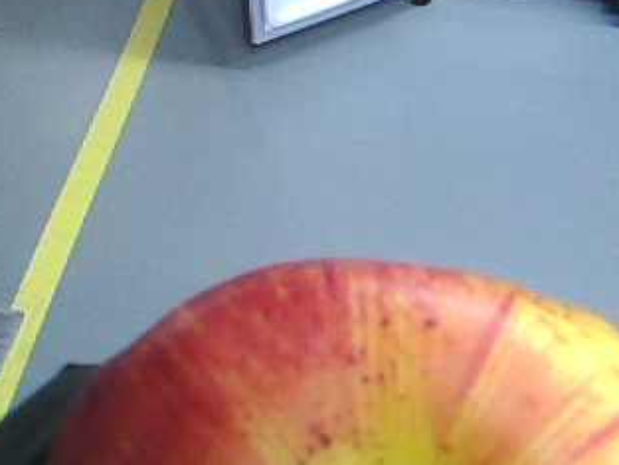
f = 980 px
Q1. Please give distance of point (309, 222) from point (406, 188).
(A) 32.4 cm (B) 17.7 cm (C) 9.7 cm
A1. (B) 17.7 cm

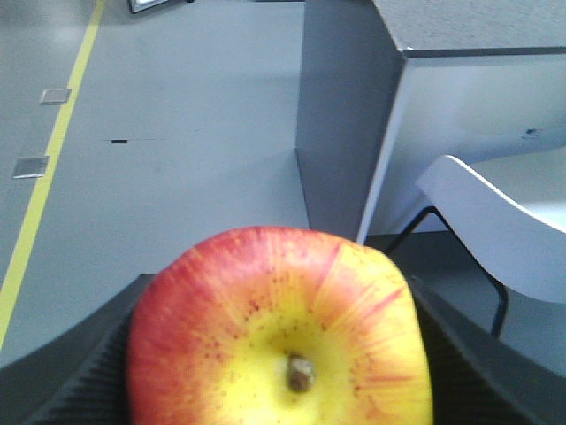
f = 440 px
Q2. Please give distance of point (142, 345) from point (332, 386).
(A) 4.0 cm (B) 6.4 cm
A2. (A) 4.0 cm

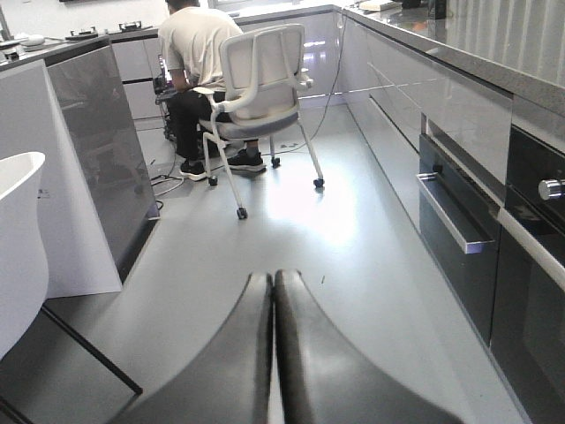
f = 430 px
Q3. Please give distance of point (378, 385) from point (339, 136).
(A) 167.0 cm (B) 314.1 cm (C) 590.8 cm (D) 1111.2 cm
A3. (B) 314.1 cm

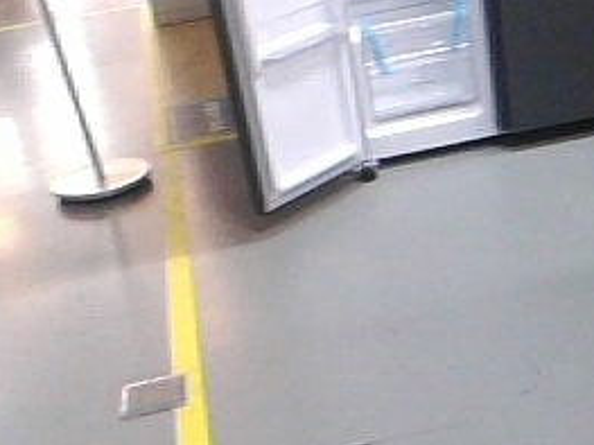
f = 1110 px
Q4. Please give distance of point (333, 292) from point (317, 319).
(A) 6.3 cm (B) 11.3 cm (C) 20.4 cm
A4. (B) 11.3 cm

